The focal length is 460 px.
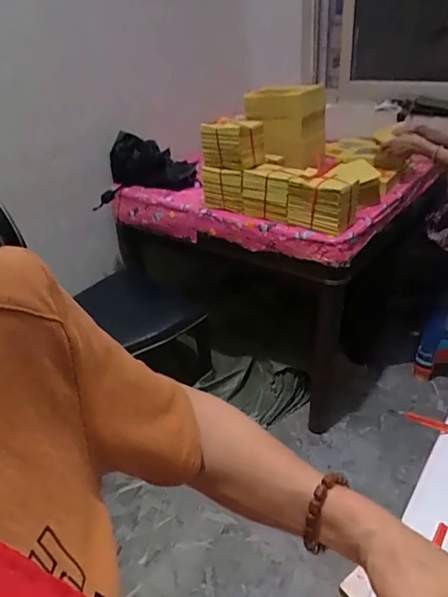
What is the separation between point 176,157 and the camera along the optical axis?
171.2 centimetres

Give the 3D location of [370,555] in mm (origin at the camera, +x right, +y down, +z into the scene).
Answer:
(85, 150, 269)

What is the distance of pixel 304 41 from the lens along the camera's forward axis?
2.223 meters

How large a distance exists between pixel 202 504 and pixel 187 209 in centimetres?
102.1

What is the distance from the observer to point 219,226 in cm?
156.5

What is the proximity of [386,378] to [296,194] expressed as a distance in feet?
3.515

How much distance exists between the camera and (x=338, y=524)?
0.295 m

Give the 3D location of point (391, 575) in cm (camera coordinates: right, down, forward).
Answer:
(9.2, 15.2, 25.2)

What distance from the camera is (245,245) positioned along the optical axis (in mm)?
1529

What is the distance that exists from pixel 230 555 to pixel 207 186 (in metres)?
1.185

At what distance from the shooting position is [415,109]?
206.0cm

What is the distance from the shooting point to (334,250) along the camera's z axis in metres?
1.338

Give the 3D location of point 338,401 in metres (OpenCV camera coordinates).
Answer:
(0.527, 0.476, 2.122)

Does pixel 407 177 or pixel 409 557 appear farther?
pixel 407 177

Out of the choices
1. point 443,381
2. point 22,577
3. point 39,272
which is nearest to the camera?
point 22,577

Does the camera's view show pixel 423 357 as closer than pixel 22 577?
No

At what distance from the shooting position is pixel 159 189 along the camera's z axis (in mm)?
1743

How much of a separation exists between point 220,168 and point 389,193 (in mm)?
643

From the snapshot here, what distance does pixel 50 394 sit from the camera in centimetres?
21.4

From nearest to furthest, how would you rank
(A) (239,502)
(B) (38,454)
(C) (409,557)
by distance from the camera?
(B) (38,454)
(C) (409,557)
(A) (239,502)

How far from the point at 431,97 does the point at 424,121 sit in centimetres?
20.1

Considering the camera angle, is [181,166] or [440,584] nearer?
[440,584]

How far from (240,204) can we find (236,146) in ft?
0.613
